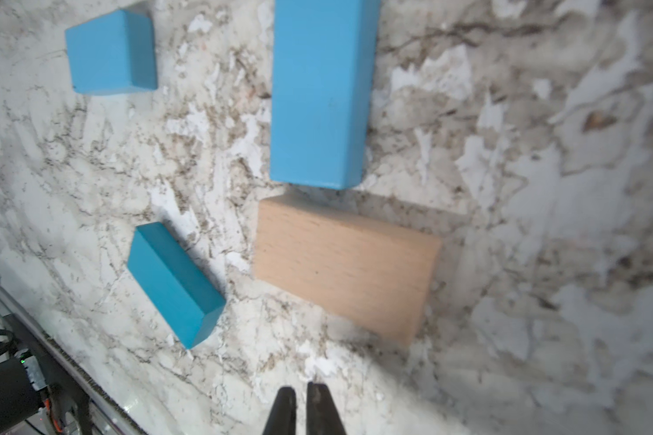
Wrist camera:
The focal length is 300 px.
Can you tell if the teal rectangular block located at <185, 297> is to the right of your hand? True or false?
False
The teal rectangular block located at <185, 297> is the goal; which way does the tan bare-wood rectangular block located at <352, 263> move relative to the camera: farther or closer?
farther
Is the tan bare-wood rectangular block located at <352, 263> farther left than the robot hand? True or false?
False
